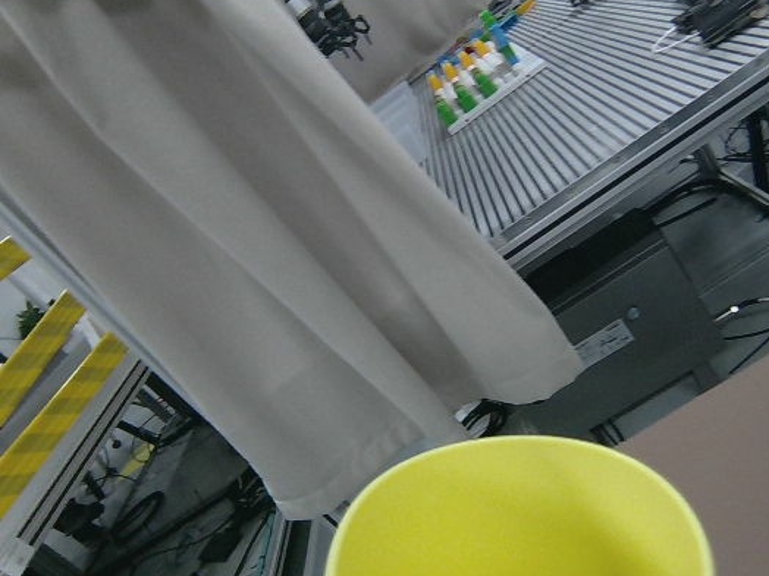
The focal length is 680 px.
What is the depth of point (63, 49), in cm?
85.0
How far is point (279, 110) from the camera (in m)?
0.954
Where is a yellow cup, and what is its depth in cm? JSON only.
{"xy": [514, 534], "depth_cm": 18.3}
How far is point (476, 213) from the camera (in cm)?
119.5
